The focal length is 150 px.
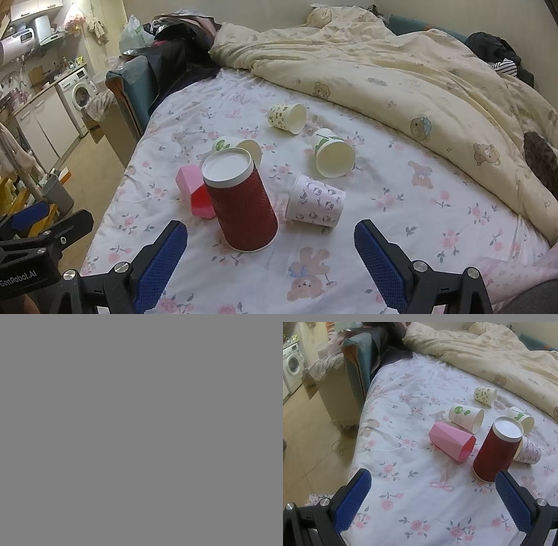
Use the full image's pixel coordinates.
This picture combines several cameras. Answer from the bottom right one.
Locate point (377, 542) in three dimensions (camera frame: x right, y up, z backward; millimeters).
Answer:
(-75, -178, -187)

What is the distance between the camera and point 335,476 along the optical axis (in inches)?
31.52

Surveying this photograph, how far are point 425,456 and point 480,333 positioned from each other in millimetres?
1286

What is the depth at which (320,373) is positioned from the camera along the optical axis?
23.84 inches

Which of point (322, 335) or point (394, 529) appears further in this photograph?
point (322, 335)

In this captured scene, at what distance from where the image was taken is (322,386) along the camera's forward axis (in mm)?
708

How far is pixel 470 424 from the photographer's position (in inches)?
13.63

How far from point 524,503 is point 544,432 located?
45.0 cm

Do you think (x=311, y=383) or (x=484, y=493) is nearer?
(x=484, y=493)

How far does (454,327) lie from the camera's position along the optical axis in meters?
1.27

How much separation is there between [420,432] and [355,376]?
35.1 cm

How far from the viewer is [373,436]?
355 millimetres

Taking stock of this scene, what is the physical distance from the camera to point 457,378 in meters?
0.60

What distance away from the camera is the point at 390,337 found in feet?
3.10

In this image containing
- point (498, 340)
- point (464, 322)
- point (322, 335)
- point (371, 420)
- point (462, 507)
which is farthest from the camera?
point (322, 335)

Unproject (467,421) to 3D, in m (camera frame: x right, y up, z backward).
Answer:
(0.115, 0.030, -0.352)

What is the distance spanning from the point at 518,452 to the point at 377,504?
12.17 inches

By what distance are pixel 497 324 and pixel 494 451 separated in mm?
1778

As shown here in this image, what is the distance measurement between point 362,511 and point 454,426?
1.013 ft

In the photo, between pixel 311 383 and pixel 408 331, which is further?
pixel 408 331

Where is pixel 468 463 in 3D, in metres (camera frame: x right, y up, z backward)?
(0.108, -0.068, -0.317)

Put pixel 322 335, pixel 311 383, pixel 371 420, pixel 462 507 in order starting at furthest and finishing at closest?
pixel 322 335, pixel 311 383, pixel 371 420, pixel 462 507

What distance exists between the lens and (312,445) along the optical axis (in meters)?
0.97
